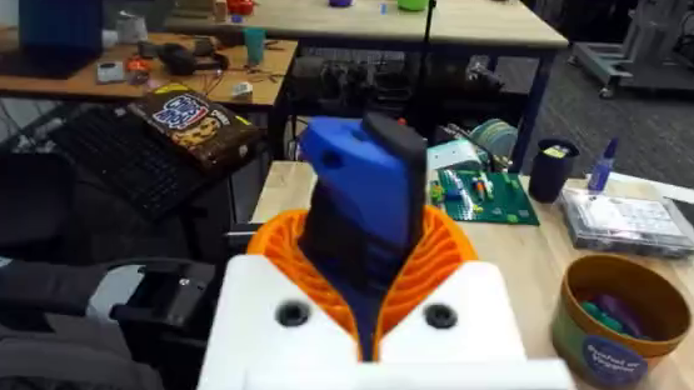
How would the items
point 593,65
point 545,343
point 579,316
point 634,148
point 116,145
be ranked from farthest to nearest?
point 593,65 > point 634,148 > point 116,145 > point 545,343 > point 579,316

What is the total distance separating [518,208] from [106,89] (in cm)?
136.2

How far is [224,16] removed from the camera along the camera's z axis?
223.2 cm

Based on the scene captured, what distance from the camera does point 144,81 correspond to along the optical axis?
1.588m

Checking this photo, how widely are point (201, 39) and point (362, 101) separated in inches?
47.03

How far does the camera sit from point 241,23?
218.2 centimetres

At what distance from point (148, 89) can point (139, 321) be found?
1345 millimetres

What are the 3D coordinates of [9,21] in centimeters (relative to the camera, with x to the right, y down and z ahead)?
(-151.9, -78.1, 207.3)

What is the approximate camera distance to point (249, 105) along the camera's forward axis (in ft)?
4.833

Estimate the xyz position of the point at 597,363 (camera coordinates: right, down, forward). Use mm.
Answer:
(284, 191, 515)

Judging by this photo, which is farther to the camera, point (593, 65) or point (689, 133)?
point (593, 65)

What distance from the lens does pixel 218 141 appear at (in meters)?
0.923

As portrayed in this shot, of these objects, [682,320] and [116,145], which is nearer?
[682,320]

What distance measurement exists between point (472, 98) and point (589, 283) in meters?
2.021

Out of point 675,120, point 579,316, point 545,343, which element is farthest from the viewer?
point 675,120

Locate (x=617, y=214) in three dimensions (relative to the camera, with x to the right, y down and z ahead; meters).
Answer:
(0.473, 0.034, 0.794)

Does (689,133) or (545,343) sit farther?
(689,133)

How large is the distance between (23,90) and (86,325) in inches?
57.32

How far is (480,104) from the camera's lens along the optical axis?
243.6cm

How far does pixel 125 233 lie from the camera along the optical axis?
211.0cm

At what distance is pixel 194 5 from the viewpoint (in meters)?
2.242

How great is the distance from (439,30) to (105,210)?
6.072ft

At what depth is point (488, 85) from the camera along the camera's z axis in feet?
8.544
